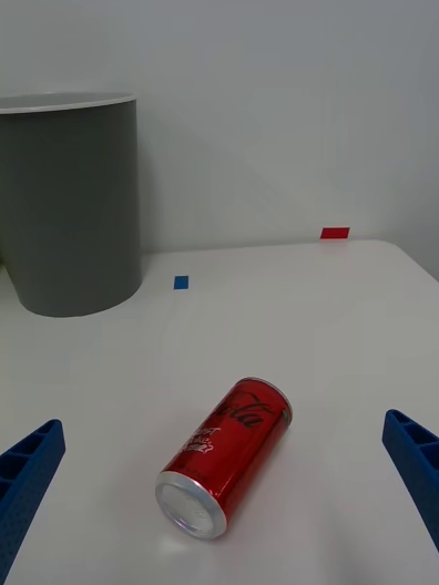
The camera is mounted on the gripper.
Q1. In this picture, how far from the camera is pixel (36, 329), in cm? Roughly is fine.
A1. 49 cm

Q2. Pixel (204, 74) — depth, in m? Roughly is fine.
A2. 0.56 m

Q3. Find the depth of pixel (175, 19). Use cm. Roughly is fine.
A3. 53 cm

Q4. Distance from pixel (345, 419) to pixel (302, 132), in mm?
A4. 410 mm

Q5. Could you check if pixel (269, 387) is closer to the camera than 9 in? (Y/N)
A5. N

